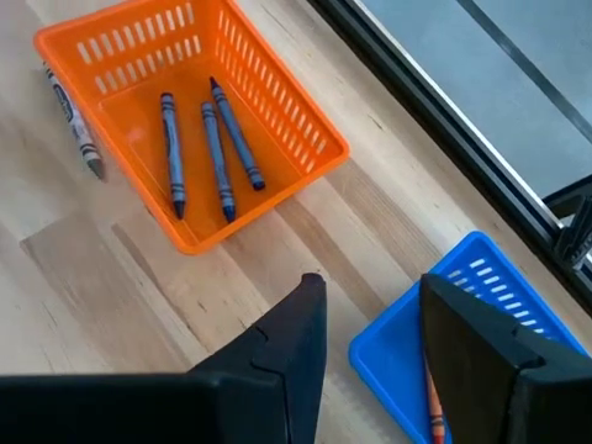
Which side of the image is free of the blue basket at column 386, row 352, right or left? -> Left
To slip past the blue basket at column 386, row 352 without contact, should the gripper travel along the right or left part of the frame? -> Left
